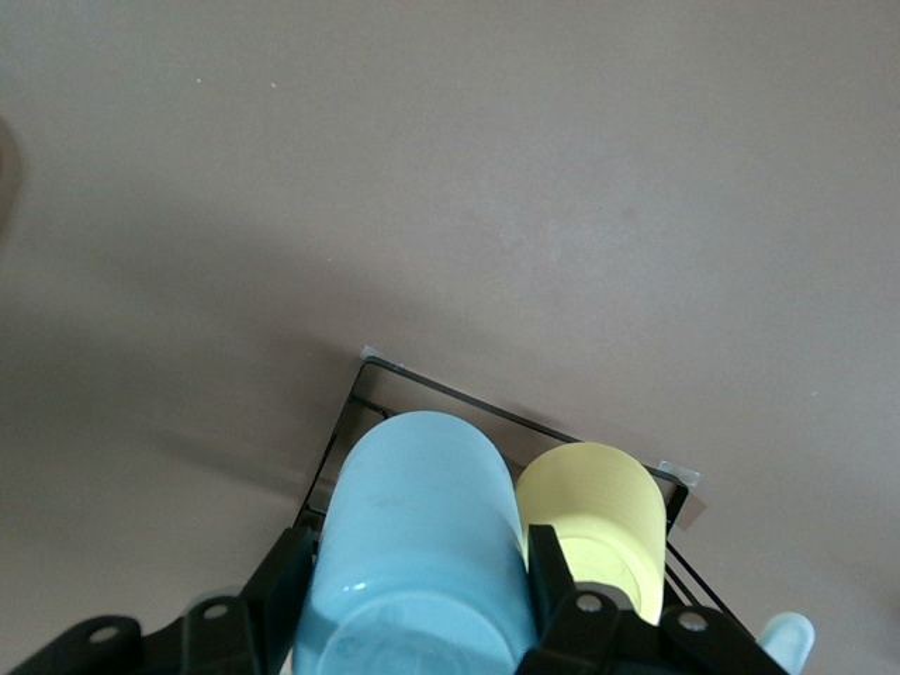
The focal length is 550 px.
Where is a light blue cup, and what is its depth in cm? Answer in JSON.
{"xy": [419, 587], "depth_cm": 11.4}
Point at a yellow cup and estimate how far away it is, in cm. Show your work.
Position in the image: (588, 491)
Endpoints: (541, 456), (663, 578)
Size in pixels = sqrt((663 - 541)**2 + (578 - 456)**2) = 173 px
Physical size ~ 7.5 cm
Depth = focal length * physical size / size in pixels = 550 * 7.5 / 173 = 23.8 cm
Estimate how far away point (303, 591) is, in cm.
14.4
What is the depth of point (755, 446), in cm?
37.1
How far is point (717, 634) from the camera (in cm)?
9.9
